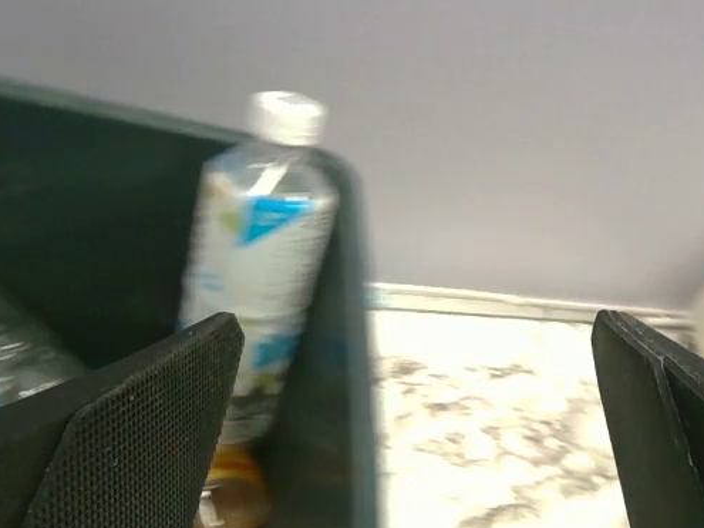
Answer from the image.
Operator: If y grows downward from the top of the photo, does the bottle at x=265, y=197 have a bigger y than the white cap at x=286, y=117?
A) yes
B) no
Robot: A
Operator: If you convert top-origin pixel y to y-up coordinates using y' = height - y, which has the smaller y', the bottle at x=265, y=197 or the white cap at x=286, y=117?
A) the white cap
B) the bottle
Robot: B
